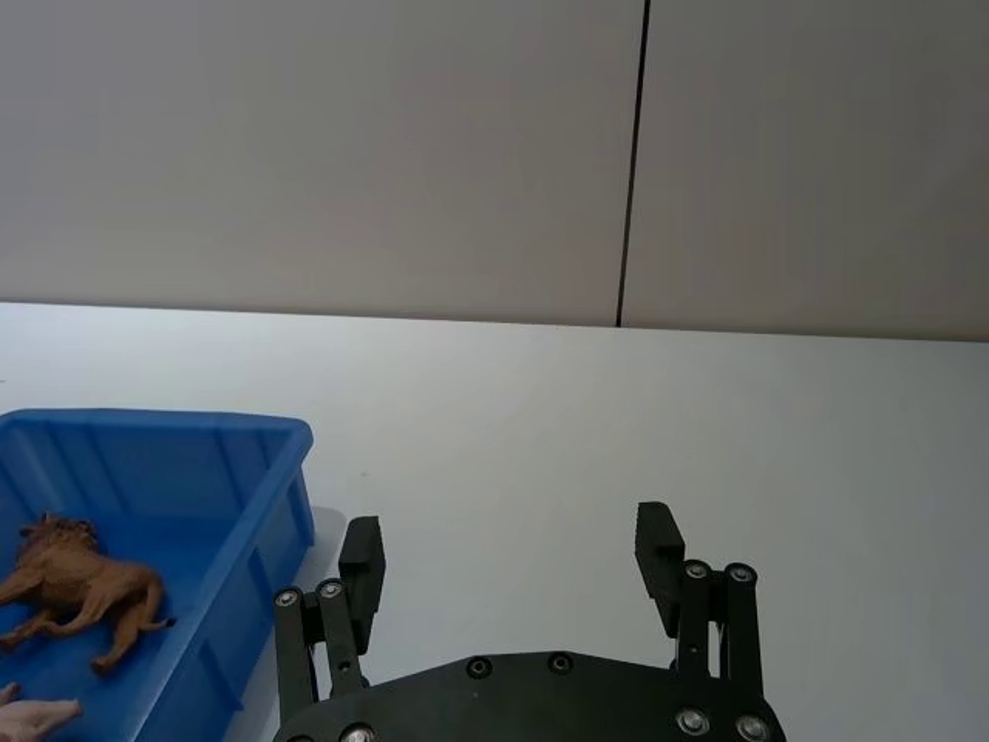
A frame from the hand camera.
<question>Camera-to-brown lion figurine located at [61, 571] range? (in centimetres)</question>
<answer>29.0</answer>
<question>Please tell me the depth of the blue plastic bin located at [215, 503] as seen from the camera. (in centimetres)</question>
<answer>34.7</answer>
